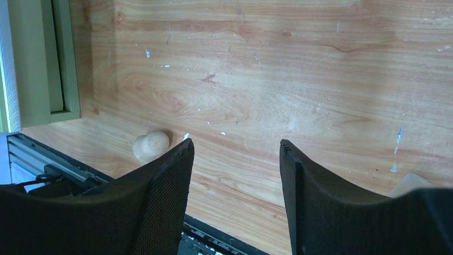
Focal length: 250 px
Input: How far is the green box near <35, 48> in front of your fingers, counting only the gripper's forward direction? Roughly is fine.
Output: roughly 0.21 m
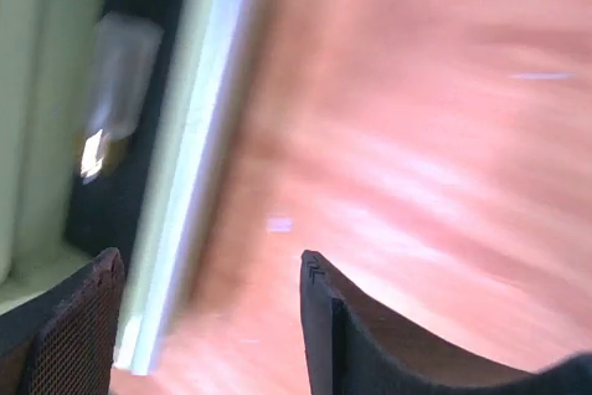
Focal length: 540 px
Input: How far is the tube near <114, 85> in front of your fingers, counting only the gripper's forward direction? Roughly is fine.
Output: roughly 0.21 m
